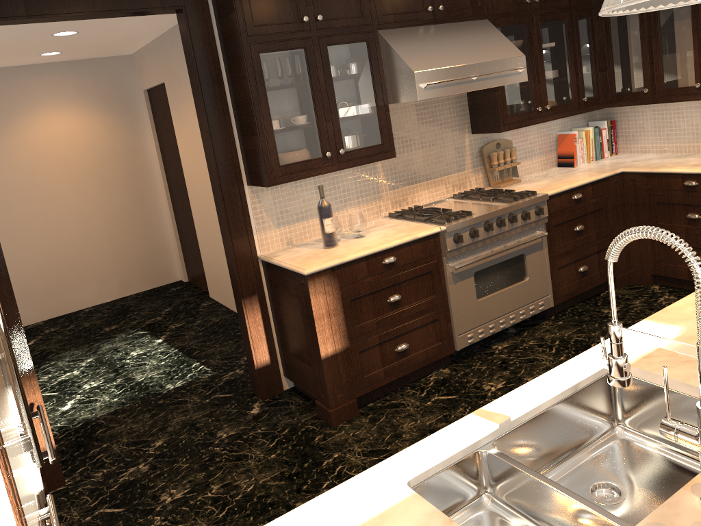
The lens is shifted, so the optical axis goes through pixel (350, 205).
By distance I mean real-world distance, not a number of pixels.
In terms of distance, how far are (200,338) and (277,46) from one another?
8.98ft

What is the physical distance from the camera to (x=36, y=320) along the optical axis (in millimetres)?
6274

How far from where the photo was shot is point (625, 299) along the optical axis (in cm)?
441

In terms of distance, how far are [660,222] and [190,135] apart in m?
3.95

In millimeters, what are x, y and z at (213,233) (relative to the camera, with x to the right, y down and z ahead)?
(-1261, 252, 5581)

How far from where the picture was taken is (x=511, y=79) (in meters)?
3.91

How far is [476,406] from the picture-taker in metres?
3.31

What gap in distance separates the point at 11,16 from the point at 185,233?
3847 mm

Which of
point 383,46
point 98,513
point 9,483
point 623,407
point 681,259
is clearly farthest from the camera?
point 681,259

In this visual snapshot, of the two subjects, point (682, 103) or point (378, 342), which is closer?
point (378, 342)

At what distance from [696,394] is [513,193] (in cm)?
275

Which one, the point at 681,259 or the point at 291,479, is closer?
the point at 291,479

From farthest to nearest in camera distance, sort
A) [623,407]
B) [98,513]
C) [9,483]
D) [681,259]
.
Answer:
[681,259], [98,513], [623,407], [9,483]

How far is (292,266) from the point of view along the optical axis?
3.32 metres

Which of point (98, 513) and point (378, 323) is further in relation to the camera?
point (378, 323)

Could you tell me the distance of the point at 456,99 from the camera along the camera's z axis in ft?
14.6

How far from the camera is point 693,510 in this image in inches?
44.2

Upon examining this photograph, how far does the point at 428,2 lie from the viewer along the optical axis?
3.89 metres

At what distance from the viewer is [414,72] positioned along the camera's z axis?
3501mm

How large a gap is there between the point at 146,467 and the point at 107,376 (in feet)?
4.97

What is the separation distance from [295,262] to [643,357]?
2.01 meters

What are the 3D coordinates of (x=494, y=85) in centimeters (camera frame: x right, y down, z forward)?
(92, -76, 384)

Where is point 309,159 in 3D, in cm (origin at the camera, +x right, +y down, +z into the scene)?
(-24, -27, 352)
